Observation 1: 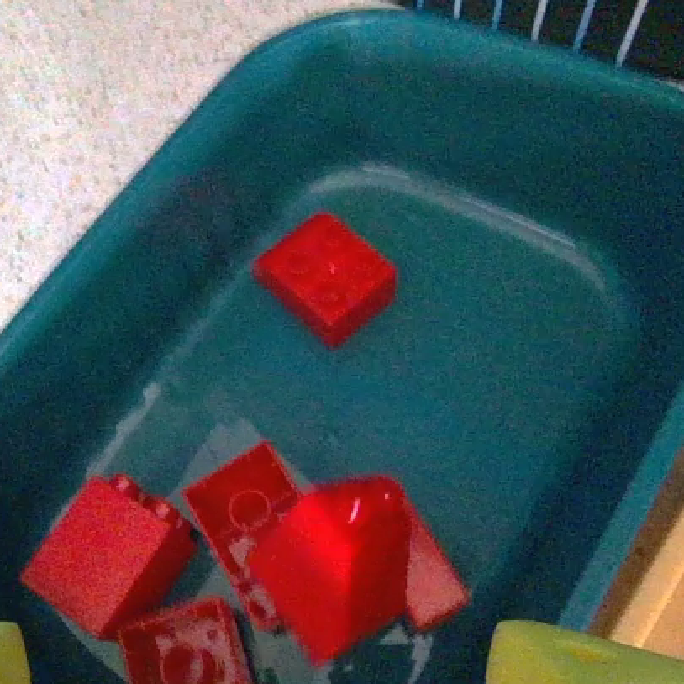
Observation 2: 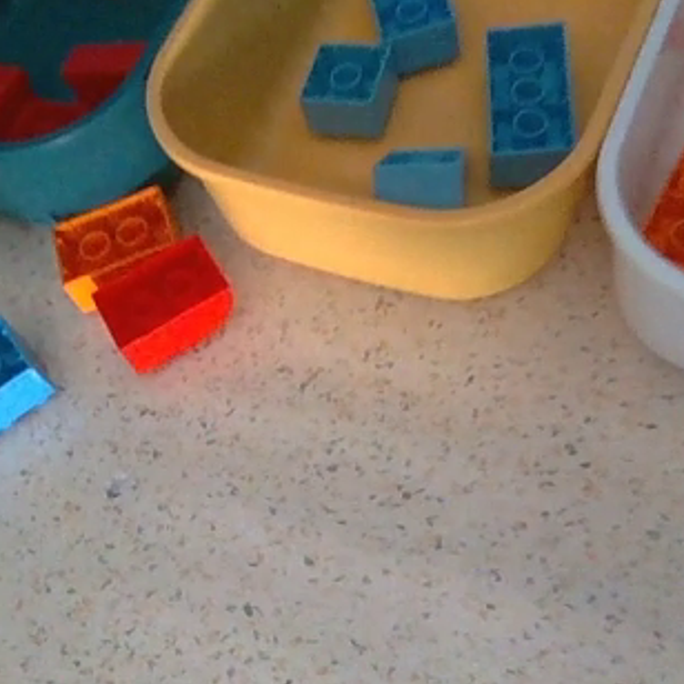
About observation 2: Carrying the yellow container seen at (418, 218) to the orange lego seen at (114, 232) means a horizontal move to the left in the frame.
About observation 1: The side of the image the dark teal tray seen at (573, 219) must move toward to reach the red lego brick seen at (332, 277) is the left.
